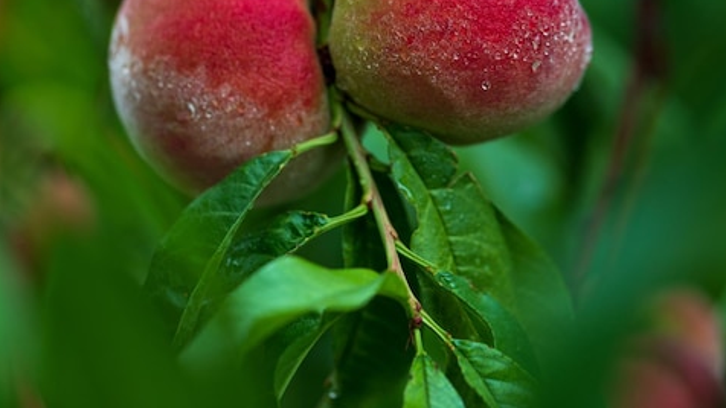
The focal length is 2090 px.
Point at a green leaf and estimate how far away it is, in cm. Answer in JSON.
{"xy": [285, 303], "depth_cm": 42.0}
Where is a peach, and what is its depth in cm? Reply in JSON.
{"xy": [223, 60], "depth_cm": 52.5}
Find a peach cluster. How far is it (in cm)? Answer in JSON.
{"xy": [394, 37], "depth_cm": 51.7}
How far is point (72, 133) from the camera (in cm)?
52.7
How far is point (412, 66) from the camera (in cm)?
51.5
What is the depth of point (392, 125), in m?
0.530
